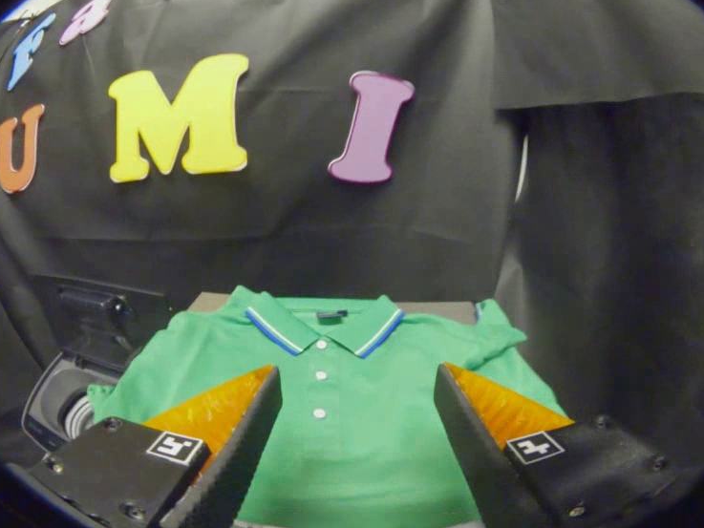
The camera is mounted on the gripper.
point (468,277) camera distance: 72.8 centimeters
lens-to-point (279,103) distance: 54.7 centimeters
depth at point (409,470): 14.7 centimeters
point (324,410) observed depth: 19.6 centimeters
